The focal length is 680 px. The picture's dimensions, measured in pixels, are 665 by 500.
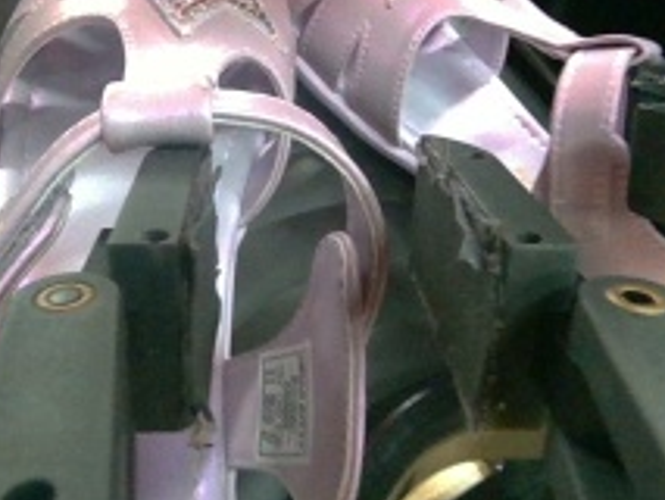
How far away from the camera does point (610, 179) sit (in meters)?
0.163

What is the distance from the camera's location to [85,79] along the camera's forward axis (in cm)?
12.6

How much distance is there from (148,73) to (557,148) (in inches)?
4.10

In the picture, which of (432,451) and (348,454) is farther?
(432,451)

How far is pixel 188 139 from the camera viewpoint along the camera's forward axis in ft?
0.309

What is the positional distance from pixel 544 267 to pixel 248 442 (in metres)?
0.053

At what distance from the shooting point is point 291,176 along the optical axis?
0.192 metres

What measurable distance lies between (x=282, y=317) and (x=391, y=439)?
0.125 ft

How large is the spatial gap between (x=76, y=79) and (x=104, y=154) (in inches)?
1.48

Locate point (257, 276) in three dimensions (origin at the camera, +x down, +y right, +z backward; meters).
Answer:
(0.007, -0.019, -0.173)

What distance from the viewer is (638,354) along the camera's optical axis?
0.067 metres

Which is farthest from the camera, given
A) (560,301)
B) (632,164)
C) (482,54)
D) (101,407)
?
(482,54)

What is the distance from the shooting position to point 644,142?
14.6 cm

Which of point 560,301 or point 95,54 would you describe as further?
point 95,54

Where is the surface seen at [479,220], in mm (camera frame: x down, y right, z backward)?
(-4, 18, -87)

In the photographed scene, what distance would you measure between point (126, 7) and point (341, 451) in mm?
87

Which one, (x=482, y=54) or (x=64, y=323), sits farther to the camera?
(x=482, y=54)

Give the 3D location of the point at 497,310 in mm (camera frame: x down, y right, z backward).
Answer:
(7, 19, -81)

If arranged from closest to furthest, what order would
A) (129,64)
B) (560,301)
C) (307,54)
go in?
(560,301)
(129,64)
(307,54)

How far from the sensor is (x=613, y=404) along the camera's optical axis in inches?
2.59

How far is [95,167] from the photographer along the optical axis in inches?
3.86

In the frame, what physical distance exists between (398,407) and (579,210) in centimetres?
6.5

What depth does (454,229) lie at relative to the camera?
0.311 feet
